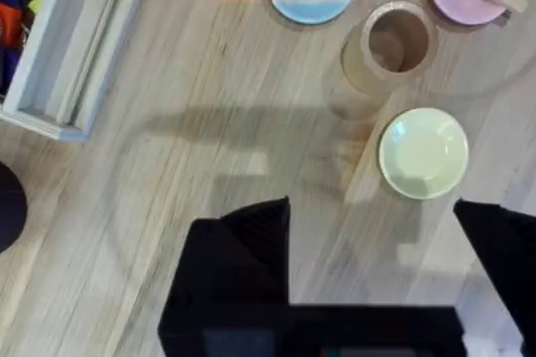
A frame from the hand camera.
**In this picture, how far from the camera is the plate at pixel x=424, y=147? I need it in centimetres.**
around 32.1 centimetres

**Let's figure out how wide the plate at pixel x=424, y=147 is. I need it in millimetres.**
around 80 millimetres

